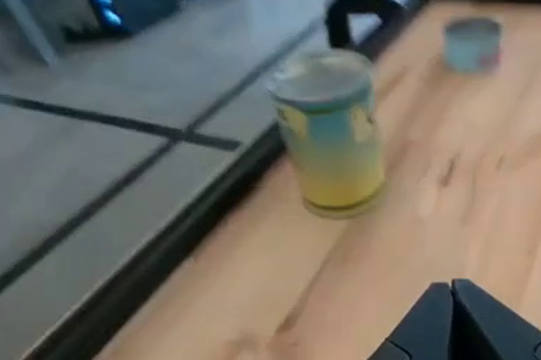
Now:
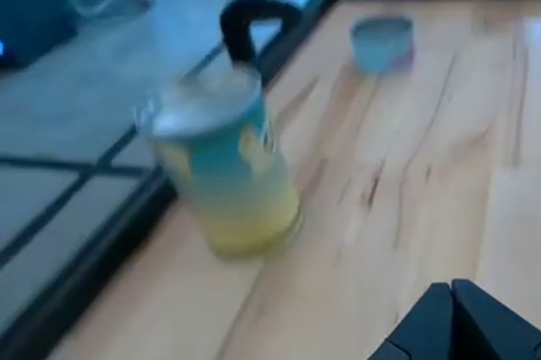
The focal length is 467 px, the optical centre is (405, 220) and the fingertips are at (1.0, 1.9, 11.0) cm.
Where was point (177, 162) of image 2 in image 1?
[295, 124]
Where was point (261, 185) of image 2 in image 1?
[359, 154]
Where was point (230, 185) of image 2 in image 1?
[334, 150]
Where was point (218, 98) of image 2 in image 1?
[334, 75]
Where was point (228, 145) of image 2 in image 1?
[339, 115]
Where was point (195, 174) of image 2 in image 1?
[310, 136]
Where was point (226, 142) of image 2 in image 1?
[337, 113]
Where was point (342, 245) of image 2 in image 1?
[417, 217]
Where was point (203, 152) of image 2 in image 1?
[318, 118]
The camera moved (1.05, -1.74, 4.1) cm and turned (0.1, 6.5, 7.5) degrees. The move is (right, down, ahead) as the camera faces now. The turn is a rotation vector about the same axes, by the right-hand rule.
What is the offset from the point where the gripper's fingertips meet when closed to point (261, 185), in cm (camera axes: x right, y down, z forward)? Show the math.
Same point in image 1: (359, 154)
Lens distortion: small
Without the rotation = (359, 154) rotated by (-0.1, -6.5, -7.5) degrees = (296, 164)
Shift in x = 296 − 261 = 35 px
Pixels from centre = 296 − 405 = -109 px
Depth = (focal length × move right − pixels from centre × move ahead) / shift = (467 × 1.05 − (-109) × 4.1) / 35 = (490.35 − (-446.9)) / 35 = 937.25 / 35 = 26.8 cm
Right of the camera = (x − centre x) × depth / focal length = (261 − 405) × 26.8 / 467 = -8.3 cm
Down from the camera = (y − centre y) × depth / focal length = (185 − 220) × 26.8 / 467 = -2.0 cm
From the fingertips = (right, down, depth) − fingertips = (-8.3, -2.0, 26.8) − (1.0, 1.9, 11.0) = (-9.3, -3.9, 15.8) cm
Would the fingertips close on that exact spot? no
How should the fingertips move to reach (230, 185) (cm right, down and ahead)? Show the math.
Same point in image 1: (334, 150)
Lens distortion: small
Without the rotation = (334, 150) rotated by (-0.1, -6.5, -7.5) degrees = (270, 163)
Shift in x = 270 − 230 = 40 px
Pixels from centre = 270 − 405 = -135 px
Depth = (focal length × move right − pixels from centre × move ahead) / shift = (467 × 1.05 − (-135) × 4.1) / 40 = (490.35 − (-553.5)) / 40 = 1043.85 / 40 = 26.1 cm
Right of the camera = (x − centre x) × depth / focal length = (230 − 405) × 26.1 / 467 = -9.8 cm
Down from the camera = (y − centre y) × depth / focal length = (185 − 220) × 26.1 / 467 = -2.0 cm
From the fingertips = (right, down, depth) − fingertips = (-9.8, -2.0, 26.1) − (1.0, 1.9, 11.0) = (-10.8, -3.9, 15.1) cm
Would the fingertips close on that exact spot? no
